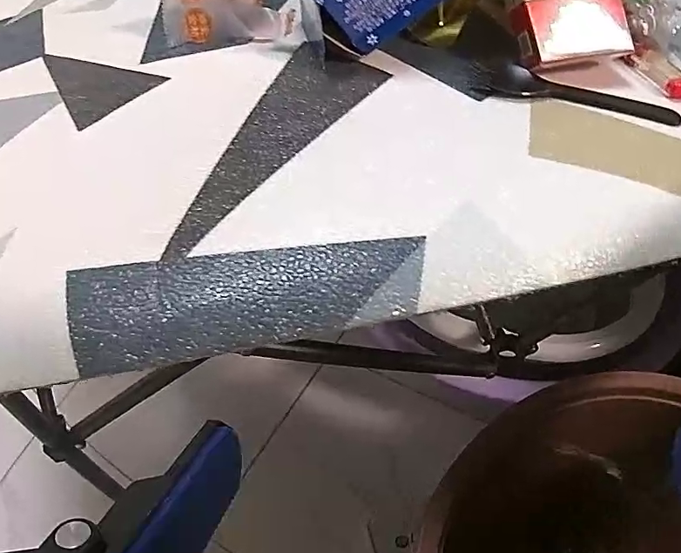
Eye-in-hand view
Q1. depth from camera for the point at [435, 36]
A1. Roughly 25.2 cm from the viewpoint.

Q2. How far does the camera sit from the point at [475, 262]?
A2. It's about 16.3 cm away.

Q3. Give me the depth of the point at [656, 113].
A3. Around 20.7 cm.

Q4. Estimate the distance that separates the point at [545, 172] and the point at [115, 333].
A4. ~15.8 cm

